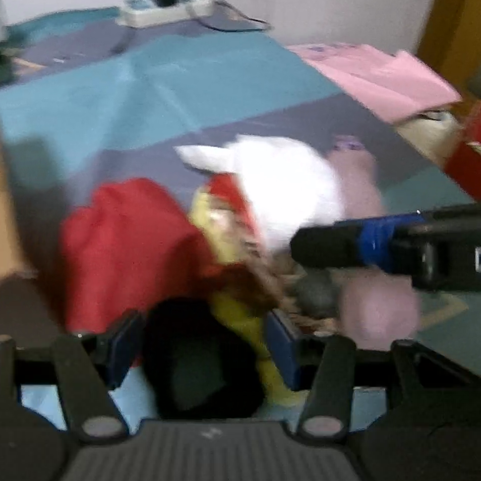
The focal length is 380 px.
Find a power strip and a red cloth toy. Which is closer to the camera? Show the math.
Power strip: pixel (139, 12), depth ~ 55.4 cm
Red cloth toy: pixel (133, 251), depth ~ 21.4 cm
Depths: 21.4 < 55.4
Answer: red cloth toy
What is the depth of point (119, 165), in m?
0.347
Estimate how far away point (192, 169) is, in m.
0.350
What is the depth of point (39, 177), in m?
0.334
